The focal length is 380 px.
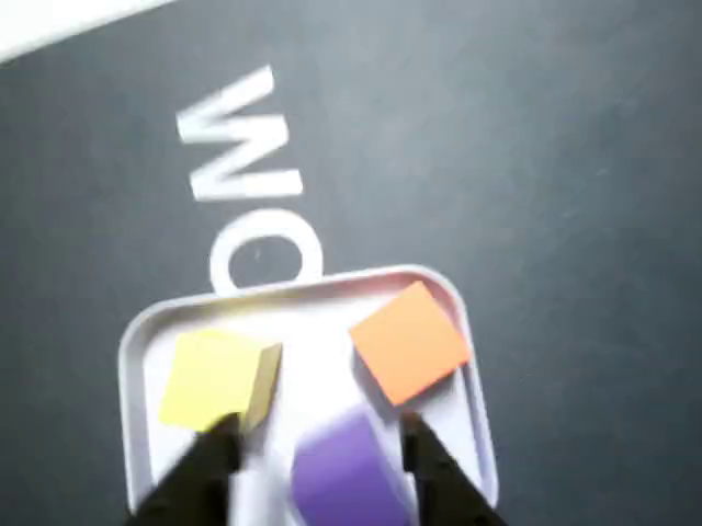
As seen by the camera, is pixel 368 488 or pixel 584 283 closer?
pixel 368 488

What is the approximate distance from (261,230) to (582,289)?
0.121 m

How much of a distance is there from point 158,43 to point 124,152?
0.049 meters

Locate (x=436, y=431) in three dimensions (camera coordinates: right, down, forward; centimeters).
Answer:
(3.1, 5.7, 13.4)

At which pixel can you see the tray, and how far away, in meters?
(136,362), 0.141 meters

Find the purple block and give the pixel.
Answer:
(346, 472)

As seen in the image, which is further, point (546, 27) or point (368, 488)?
point (546, 27)

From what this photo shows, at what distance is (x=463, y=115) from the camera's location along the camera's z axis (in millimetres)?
148

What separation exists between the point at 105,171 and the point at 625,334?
0.206 m

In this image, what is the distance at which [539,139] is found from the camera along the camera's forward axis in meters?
0.145

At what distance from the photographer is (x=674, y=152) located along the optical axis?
0.141 meters

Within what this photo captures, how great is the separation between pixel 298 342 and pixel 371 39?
0.123 m

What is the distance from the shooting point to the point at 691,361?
132mm

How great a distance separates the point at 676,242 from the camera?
137 mm

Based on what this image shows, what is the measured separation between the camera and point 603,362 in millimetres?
134

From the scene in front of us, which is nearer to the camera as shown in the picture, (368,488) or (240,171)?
(368,488)

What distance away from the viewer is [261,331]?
14.2cm

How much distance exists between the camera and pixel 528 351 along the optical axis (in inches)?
5.35

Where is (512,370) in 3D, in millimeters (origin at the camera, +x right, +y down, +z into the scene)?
(58, 36, 135)
